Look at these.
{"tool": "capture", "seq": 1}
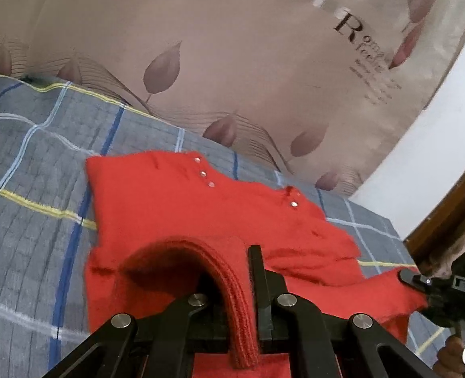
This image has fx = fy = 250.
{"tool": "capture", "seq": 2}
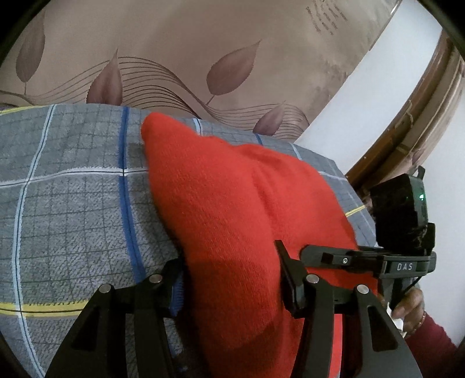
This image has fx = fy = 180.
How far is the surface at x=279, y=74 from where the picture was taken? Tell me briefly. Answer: I'd estimate 216 mm.
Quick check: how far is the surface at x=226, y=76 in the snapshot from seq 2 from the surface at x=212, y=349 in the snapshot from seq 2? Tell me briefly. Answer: That's roughly 271 mm.
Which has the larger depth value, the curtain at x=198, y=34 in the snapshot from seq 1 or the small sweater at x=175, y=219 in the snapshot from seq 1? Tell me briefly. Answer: The more distant is the curtain.
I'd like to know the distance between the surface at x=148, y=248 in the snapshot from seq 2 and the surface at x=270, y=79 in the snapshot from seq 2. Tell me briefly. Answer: 264 mm or so.
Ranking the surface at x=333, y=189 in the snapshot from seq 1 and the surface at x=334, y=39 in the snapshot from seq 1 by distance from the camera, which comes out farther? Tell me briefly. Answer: The surface at x=333, y=189 in the snapshot from seq 1 is the more distant one.
